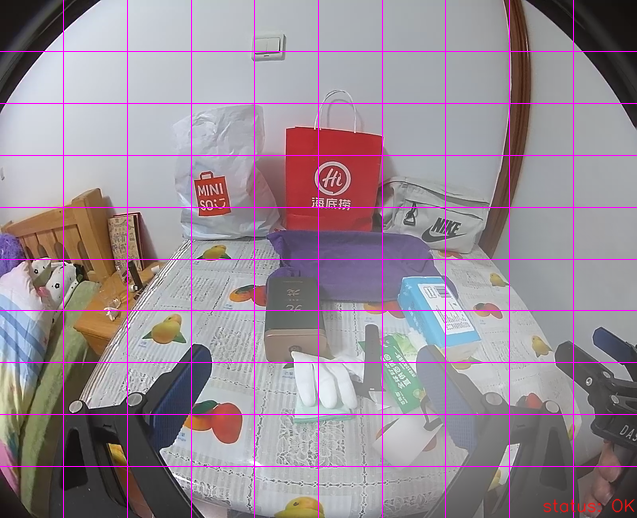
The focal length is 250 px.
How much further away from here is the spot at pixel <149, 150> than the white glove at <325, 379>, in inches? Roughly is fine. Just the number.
12
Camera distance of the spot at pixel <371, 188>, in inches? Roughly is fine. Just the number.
22
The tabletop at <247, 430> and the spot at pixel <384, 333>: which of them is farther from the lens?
spot at pixel <384, 333>
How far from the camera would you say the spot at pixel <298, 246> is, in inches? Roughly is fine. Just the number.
22
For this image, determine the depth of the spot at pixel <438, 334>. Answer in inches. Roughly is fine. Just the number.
12
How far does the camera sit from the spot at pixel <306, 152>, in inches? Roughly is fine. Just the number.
20
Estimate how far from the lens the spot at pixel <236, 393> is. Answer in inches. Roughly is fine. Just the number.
11
